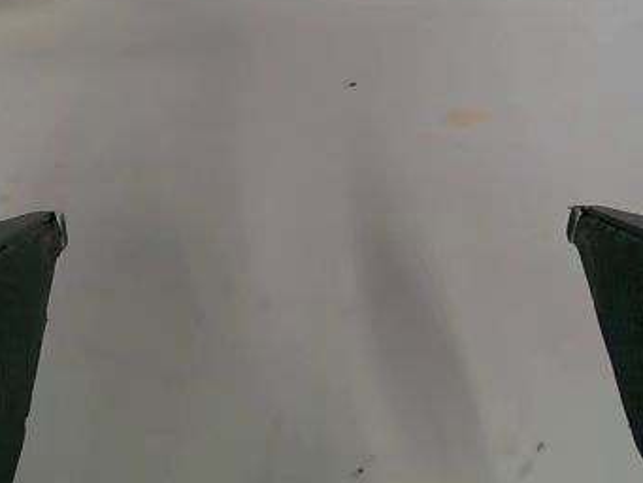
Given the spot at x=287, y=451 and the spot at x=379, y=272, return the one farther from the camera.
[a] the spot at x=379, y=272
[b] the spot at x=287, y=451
a

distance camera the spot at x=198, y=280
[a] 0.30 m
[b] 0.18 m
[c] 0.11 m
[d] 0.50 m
b

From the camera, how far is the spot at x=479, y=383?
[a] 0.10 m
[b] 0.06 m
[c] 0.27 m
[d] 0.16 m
d

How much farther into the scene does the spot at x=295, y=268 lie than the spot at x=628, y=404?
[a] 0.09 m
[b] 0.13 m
a

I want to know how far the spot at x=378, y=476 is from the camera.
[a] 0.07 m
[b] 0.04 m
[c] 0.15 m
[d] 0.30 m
c

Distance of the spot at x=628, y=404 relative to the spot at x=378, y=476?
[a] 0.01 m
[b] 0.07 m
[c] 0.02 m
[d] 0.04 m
b

